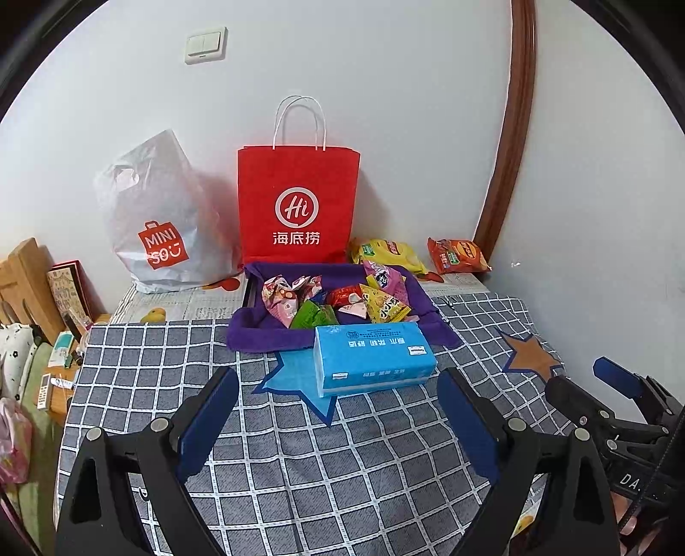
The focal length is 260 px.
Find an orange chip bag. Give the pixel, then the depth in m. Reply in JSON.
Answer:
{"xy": [460, 255], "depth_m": 0.678}

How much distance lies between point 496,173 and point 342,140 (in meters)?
0.47

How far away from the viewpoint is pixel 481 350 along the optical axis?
429 millimetres

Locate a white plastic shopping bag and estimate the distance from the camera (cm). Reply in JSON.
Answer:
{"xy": [158, 218], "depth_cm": 37.5}

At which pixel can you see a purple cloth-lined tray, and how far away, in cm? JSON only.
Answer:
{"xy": [257, 331], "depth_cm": 36.8}

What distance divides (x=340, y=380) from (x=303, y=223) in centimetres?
32.7

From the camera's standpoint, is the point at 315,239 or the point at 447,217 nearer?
the point at 315,239

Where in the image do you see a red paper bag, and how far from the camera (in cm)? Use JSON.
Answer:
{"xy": [297, 205], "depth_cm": 48.7}

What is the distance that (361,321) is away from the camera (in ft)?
1.49

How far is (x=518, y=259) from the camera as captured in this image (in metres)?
0.63

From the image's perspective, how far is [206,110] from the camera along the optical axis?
39.9cm

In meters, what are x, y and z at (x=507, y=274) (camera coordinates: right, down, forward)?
(0.517, -0.068, 0.678)

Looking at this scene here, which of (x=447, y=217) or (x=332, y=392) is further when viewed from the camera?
(x=447, y=217)

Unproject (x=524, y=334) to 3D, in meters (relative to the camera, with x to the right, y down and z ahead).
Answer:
(0.420, 0.083, 0.480)

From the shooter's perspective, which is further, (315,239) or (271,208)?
(315,239)

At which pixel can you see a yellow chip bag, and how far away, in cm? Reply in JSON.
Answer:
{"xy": [387, 253], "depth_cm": 61.8}

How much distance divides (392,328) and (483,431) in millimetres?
305

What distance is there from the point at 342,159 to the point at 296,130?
0.15 metres

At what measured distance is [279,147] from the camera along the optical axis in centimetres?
45.5

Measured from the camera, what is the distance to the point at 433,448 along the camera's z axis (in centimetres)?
27.0

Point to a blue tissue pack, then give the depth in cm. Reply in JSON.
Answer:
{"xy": [370, 361], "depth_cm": 32.2}

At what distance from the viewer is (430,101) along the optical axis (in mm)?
478

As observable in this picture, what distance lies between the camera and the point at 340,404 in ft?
1.08
